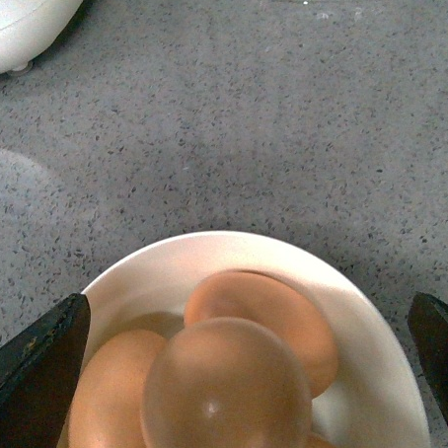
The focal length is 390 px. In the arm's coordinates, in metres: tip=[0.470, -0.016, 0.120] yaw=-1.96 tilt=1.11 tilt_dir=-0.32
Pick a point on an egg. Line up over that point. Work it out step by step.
Egg: pixel (246, 295)
Spot straight below the gripper: (249, 369)
Offset right in the image ~ 0.001 m
Offset up in the image ~ 0.014 m
Image right, in the arm's axes = (cos(yaw), sin(yaw)) = (cos(-1.96), sin(-1.96)) = (-0.379, -0.925)
Image up, in the arm's axes = (-sin(yaw), cos(yaw)) = (0.925, -0.379)
Move = offset right * image right + offset up * image up = 0.001 * (-0.379, -0.925) + 0.014 * (0.925, -0.379) = (0.013, -0.006) m
Target = tip + move = (0.470, -0.016) + (0.013, -0.006) = (0.483, -0.022) m
Distance to move = sqrt(0.013**2 + (-0.006)**2) = 0.014 m
Lined up before the move (within 0.02 m)? 0.014 < 0.02, so yes
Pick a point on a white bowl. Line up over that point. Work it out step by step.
White bowl: pixel (371, 410)
Spot straight below the gripper: (249, 369)
Offset right in the image ~ 0.038 m
Offset up in the image ~ -0.019 m
Image right, in the arm's axes = (cos(yaw), sin(yaw)) = (cos(-1.96), sin(-1.96)) = (-0.379, -0.925)
Image up, in the arm's axes = (-sin(yaw), cos(yaw)) = (0.925, -0.379)
Move = offset right * image right + offset up * image up = 0.038 * (-0.379, -0.925) + (-0.019) * (0.925, -0.379) = (-0.032, -0.028) m
Target = tip + move = (0.470, -0.016) + (-0.032, -0.028) = (0.438, -0.044) m
Distance to move = sqrt((-0.032)**2 + (-0.028)**2) = 0.043 m
Lined up before the move (within 0.02 m)? 0.043 >= 0.02, so no
